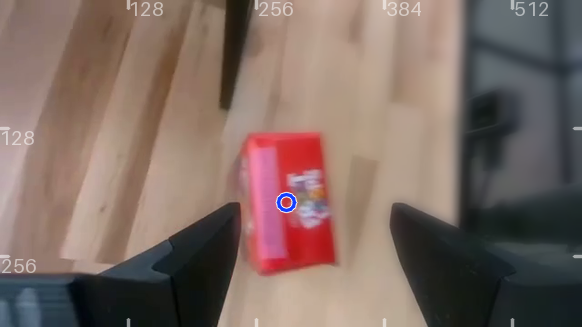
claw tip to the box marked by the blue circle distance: 5 cm
